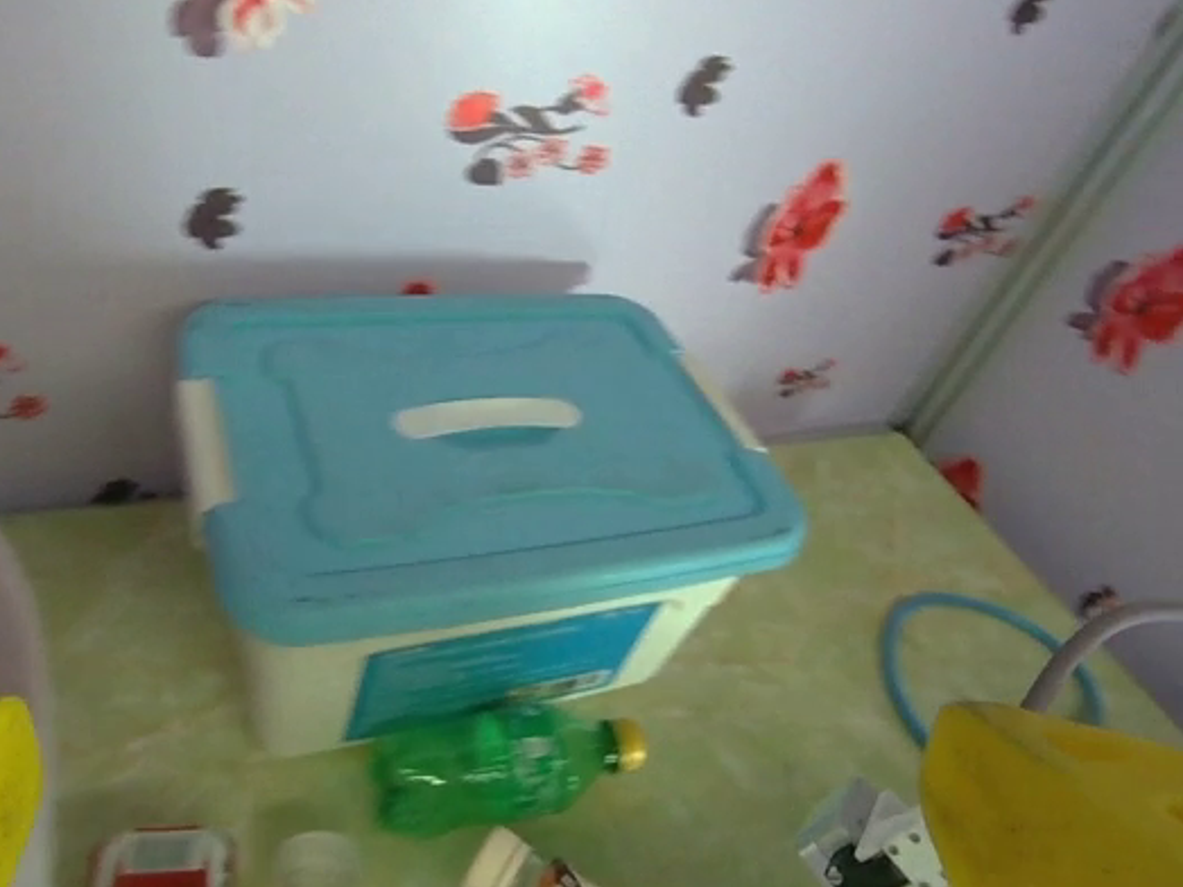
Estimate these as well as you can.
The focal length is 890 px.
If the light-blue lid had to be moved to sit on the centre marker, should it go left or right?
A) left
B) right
B

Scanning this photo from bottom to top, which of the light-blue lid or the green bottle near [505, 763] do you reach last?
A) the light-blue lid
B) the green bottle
A

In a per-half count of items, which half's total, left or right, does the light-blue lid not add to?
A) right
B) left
A

